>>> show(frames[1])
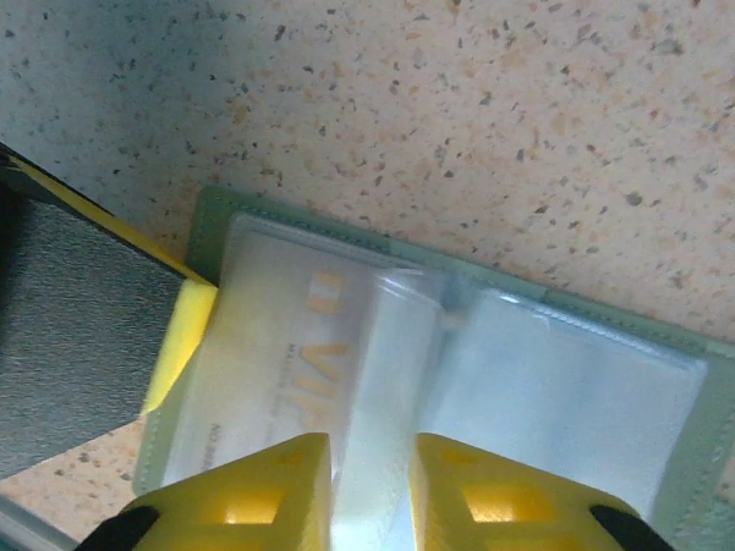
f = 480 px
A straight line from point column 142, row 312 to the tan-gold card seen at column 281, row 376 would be 2 in long.
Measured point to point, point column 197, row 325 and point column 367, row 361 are 2 in apart.
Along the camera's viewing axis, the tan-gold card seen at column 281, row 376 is 6 in out.
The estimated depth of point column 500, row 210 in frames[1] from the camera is 5 in.
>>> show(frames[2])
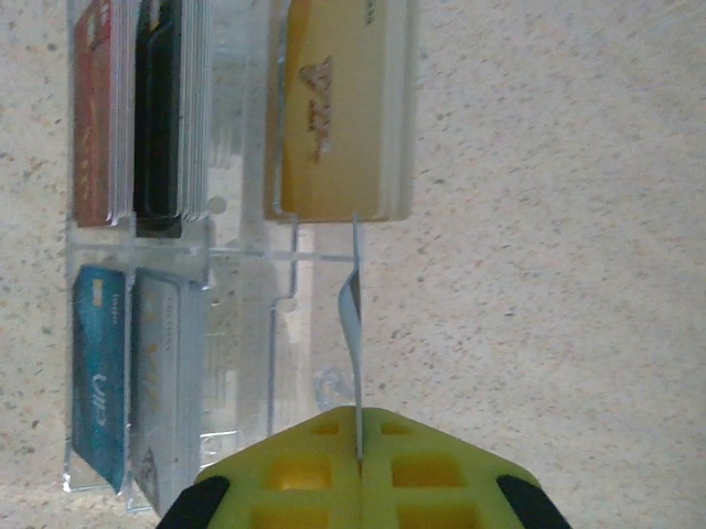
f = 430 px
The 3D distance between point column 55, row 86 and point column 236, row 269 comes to 4 in.
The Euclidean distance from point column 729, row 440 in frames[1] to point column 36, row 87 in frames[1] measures 9 in.
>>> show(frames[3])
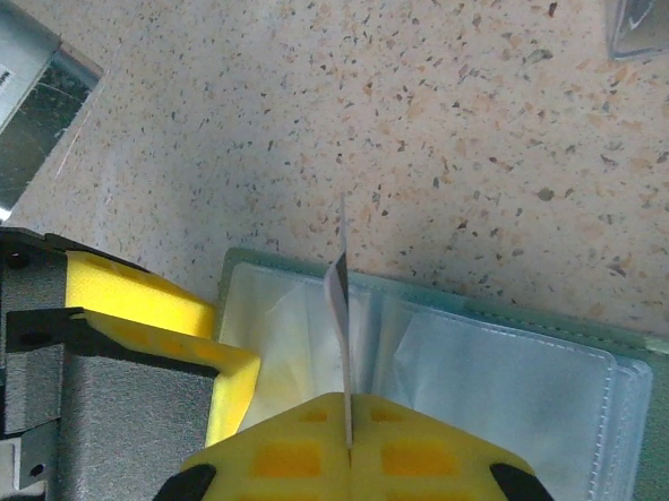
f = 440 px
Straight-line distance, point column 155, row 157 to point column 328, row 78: 4 in.
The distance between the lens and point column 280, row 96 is 7 in.
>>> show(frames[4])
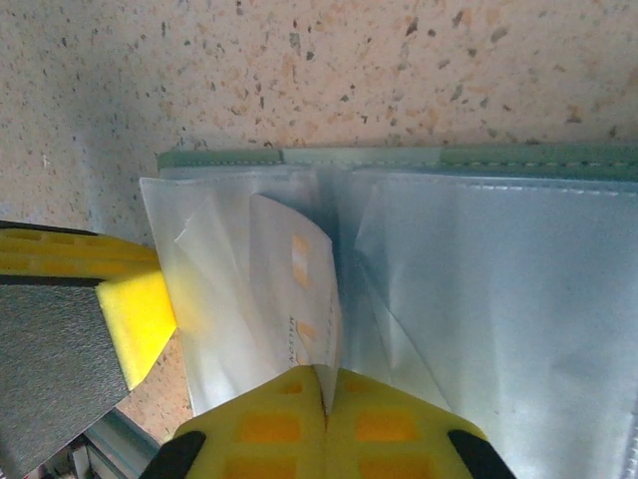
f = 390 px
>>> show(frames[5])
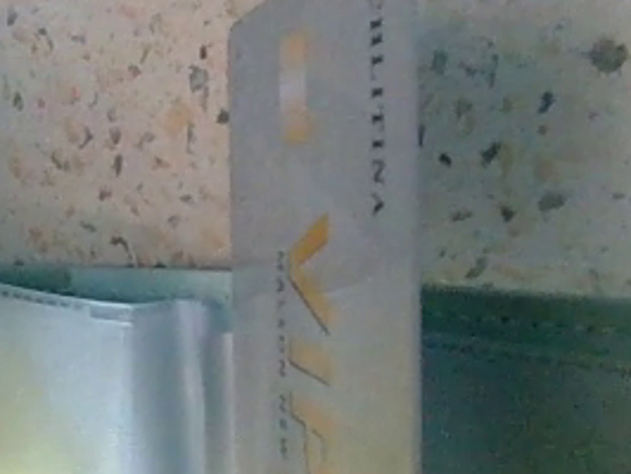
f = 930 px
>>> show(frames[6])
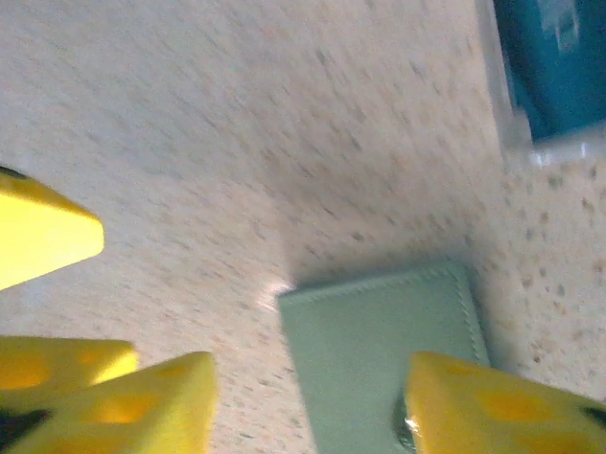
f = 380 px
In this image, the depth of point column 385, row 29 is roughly 6 in.
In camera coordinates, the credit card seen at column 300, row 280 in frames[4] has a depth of 4 in.
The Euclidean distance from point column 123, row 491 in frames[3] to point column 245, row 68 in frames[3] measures 6 in.
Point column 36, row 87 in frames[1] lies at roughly 6 in from the camera.
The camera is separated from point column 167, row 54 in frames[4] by 5 in.
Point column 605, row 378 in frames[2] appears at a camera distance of 13 in.
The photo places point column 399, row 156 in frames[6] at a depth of 6 in.
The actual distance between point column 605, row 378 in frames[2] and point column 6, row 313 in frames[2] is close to 15 in.
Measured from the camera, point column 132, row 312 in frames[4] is 4 in away.
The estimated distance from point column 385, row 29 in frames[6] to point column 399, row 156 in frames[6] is 2 in.
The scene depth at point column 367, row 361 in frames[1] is 5 in.
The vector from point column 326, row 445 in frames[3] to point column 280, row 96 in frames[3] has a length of 5 in.
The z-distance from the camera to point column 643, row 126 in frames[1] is 5 in.
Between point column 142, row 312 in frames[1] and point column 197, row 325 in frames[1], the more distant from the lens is point column 197, row 325 in frames[1].
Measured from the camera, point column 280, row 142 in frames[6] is 7 in away.
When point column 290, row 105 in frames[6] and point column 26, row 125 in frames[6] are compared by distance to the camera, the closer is point column 290, row 105 in frames[6].
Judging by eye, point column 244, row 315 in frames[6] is 7 in from the camera.
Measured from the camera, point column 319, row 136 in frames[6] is 6 in away.
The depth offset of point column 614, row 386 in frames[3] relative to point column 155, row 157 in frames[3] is -5 in.
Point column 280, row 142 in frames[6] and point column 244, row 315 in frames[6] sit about 3 in from each other.
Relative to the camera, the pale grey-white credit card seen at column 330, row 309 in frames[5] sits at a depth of 3 in.
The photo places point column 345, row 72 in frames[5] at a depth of 3 in.
